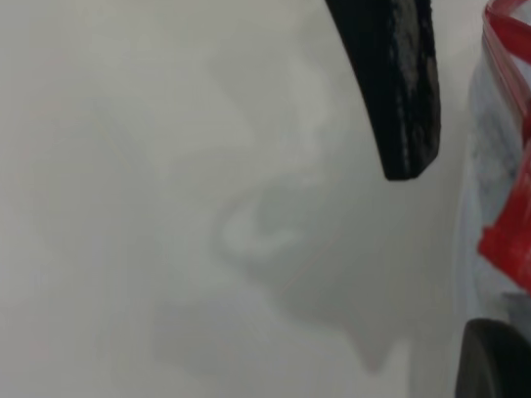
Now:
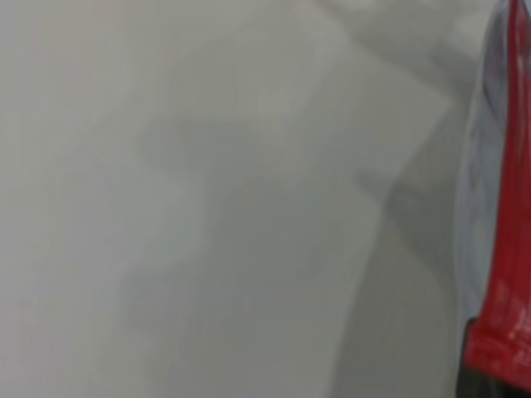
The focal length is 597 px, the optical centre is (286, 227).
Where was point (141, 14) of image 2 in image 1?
[67, 155]
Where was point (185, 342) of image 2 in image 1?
out of view
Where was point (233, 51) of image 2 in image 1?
[171, 172]
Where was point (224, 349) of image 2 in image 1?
out of view
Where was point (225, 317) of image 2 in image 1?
out of view
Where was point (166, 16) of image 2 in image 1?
[94, 150]
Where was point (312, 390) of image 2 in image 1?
out of view
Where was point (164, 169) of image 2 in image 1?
[120, 332]
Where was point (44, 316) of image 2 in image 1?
out of view
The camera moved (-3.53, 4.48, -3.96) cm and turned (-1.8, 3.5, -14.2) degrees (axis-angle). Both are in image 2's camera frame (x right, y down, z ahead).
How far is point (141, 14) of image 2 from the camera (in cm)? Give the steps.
In image 1: (67, 155)
Lens distortion: small
Without the rotation = (67, 155) rotated by (1.8, -3.5, 14.2) degrees = (51, 76)
Shift in x = 51 - 141 = -90 px
Pixels from centre = 51 - 286 = -235 px
Depth = (focal length * move right - pixels from centre * move ahead) / shift = (597 * (-3.53) - (-235) * (-3.96)) / (-90) = (-2107.41 - 930.6) / (-90) = -3038.01 / (-90) = 33.8 cm
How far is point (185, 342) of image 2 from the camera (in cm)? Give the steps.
In image 1: out of view, so can't triangulate
Depth by eye ~ 26.1 cm
